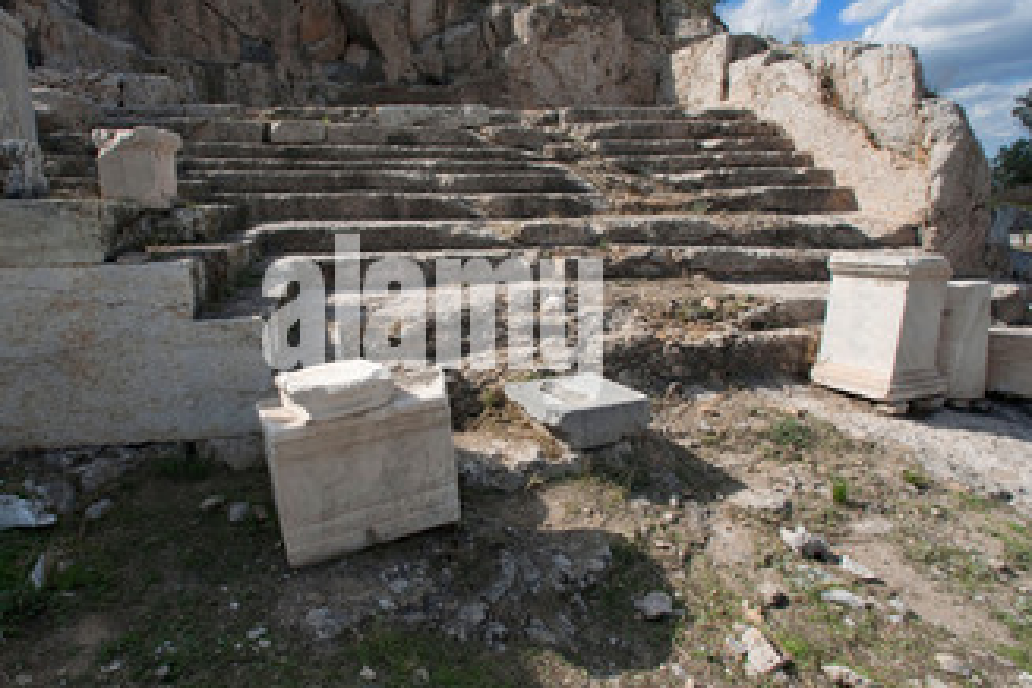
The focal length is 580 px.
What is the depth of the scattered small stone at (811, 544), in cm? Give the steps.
Edge pixels: (778, 530), (836, 559)
True size ≈ 25.8 cm
Size in the image = √((836 − 778)² + (559 − 530)²) = 65 px
Distance = focal length × true size / size in the image = 580 × 25.8 / 65 = 230.2 cm
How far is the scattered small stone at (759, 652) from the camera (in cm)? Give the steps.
Edge pixels: (741, 629), (779, 670)
True size ≈ 17.6 cm
Size in the image = √((779 − 741)² + (670 − 629)²) = 56 px
Distance = focal length × true size / size in the image = 580 × 17.6 / 56 = 182.3 cm
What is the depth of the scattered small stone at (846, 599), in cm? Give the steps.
Edge pixels: (820, 593), (867, 605)
True size ≈ 17.5 cm
Size in the image = √((867 − 820)² + (605 − 593)²) = 49 px
Distance = focal length × true size / size in the image = 580 × 17.5 / 49 = 207.1 cm
